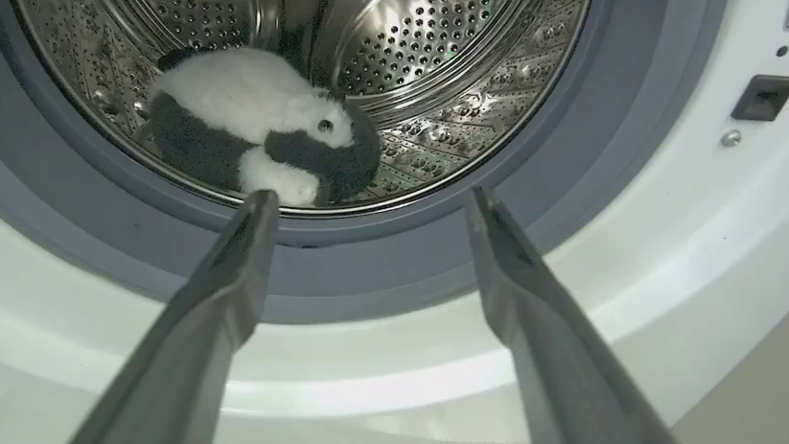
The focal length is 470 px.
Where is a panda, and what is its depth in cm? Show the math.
Pixel: (243, 101)
Edges: (147, 95), (380, 155)
Span in pixels = sqrt((380 - 147)^2 + (155 - 95)^2) = 241 px
Physical span: about 20.7 cm
Depth = focal length * physical span / span in pixels = 470 * 20.7 / 241 = 40.4 cm
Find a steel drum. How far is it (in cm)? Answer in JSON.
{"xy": [443, 5], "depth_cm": 56.0}
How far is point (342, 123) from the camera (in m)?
0.417
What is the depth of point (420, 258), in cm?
28.7
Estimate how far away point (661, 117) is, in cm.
20.5
